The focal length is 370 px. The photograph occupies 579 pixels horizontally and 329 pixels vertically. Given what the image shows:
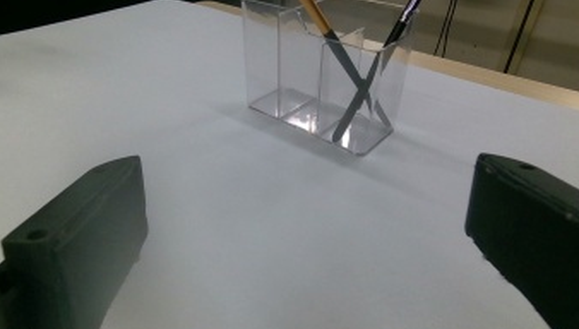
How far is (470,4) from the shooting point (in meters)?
1.337

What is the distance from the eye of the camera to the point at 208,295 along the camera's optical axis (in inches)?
7.56

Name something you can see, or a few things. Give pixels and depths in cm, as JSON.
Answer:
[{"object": "dark-handled brush", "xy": [403, 19], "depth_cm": 26.2}, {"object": "wooden-handled brush", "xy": [310, 0], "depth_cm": 23.8}]

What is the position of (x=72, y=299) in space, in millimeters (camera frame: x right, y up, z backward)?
(-33, -20, -55)

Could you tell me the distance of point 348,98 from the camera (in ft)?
0.877

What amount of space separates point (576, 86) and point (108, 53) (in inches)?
58.00

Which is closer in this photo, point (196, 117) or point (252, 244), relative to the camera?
point (252, 244)

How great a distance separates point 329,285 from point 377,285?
25 millimetres

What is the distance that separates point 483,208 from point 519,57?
1534 millimetres

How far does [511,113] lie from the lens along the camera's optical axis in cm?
34.6

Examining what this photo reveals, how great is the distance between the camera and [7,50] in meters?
0.460

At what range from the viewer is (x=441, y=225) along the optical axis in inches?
9.22

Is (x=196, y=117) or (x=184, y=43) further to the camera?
(x=184, y=43)

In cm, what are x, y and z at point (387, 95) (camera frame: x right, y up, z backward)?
(7.3, 5.2, -27.8)

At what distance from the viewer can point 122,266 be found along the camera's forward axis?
70 millimetres

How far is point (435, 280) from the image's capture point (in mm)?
203

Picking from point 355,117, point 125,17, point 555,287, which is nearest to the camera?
point 555,287

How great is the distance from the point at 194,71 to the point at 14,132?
0.609 feet
